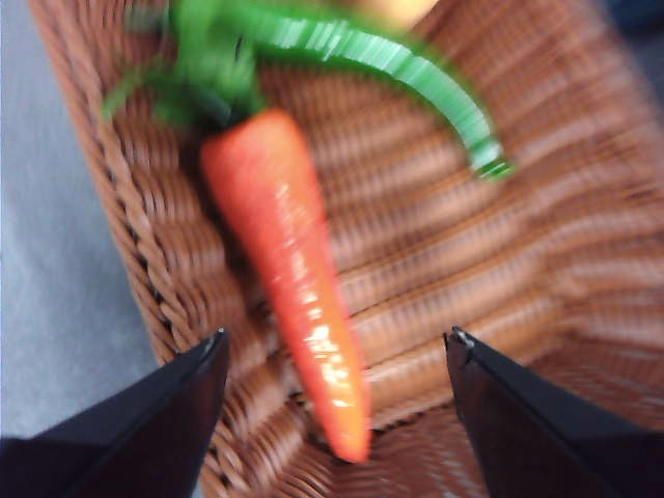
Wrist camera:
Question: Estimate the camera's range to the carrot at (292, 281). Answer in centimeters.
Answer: 18.4 cm

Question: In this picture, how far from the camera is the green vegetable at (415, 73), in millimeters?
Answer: 218 mm

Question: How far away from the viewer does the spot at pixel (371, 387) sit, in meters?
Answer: 0.217 m

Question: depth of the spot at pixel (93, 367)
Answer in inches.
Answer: 8.2 in

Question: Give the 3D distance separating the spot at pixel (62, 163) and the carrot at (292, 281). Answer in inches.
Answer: 5.2 in

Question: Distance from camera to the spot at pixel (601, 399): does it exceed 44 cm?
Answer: no

